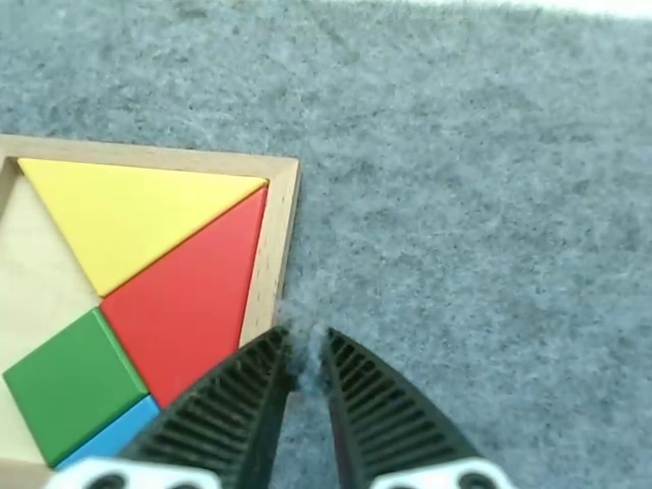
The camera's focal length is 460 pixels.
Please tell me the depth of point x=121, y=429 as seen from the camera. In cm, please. 14.0
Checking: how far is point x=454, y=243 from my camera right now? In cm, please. 16.4
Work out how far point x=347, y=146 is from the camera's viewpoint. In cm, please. 17.9
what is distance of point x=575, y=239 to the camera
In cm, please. 16.3
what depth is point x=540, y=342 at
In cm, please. 15.2
